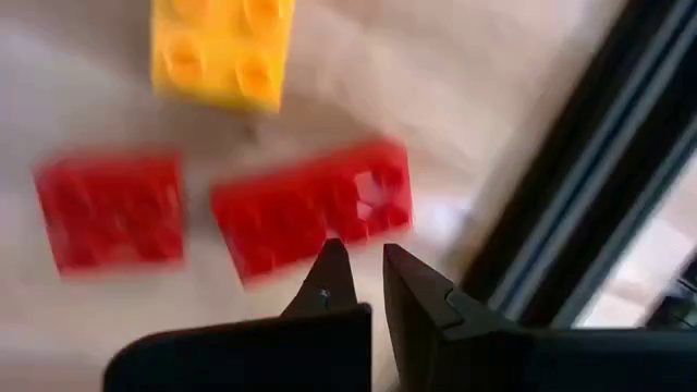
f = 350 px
### Along the viewing direction, how far away is the dark frame rail located at (594, 163)?
Approx. 15.9 cm.

### For this image, determine the depth of the yellow block located at (223, 47).
Approx. 8.8 cm.

### please estimate depth for the spot at (572, 71)
Approx. 15.6 cm.

